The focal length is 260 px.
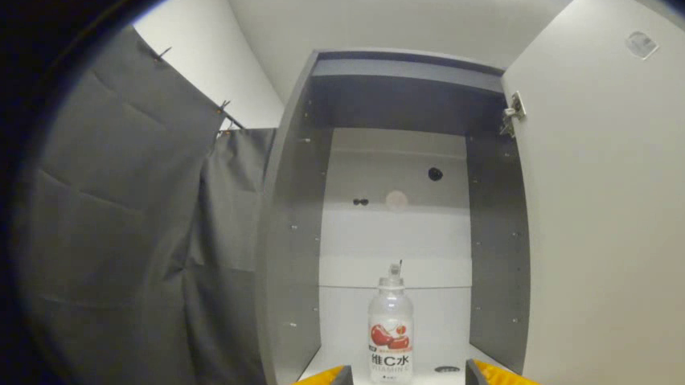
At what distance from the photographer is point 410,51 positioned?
454 mm

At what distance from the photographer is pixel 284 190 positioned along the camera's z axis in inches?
14.52

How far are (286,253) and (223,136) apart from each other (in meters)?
1.292

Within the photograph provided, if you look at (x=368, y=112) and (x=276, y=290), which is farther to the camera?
(x=368, y=112)

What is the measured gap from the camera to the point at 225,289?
912 mm

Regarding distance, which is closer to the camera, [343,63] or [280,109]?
[343,63]

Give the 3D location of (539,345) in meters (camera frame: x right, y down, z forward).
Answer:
(0.247, 0.223, 0.203)

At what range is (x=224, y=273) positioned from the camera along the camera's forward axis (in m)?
0.941

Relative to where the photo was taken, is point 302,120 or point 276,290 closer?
point 276,290

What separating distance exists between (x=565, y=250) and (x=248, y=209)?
117.4cm

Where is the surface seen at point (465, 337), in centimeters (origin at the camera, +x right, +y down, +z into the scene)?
(28.7, 40.0, 47.9)

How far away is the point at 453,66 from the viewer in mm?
446

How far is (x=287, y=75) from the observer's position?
3.131m

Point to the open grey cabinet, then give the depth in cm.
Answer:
(293, 260), 40.1 cm

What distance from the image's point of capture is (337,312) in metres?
0.535

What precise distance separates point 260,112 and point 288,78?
81.8 centimetres

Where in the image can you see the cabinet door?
(646, 219)

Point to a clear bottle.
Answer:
(390, 337)

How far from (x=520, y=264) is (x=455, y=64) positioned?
1.518 ft

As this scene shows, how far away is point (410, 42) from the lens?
7.355 ft
